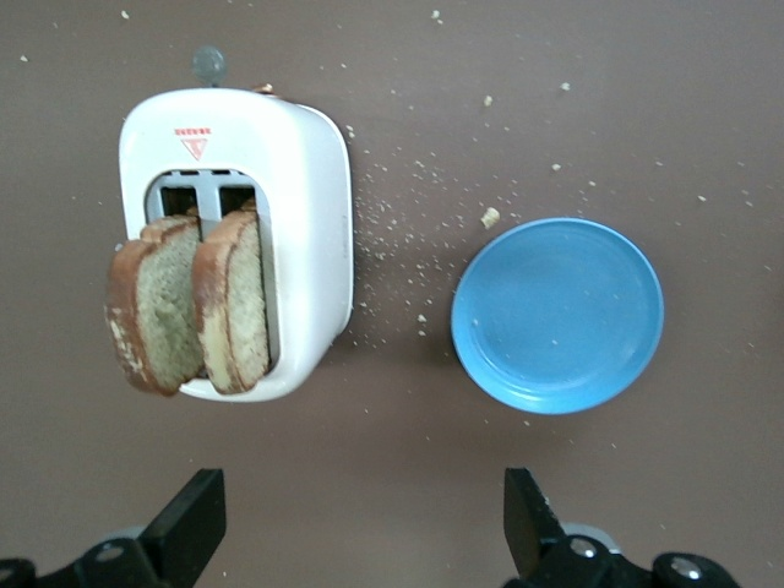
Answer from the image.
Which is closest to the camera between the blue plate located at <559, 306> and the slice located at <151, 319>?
The slice, I think.
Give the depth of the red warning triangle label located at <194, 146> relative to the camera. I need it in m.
I'd say 0.30 meters.
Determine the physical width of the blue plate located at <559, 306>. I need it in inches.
8 inches wide.
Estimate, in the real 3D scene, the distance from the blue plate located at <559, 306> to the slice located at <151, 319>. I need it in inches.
My estimate is 14 inches.
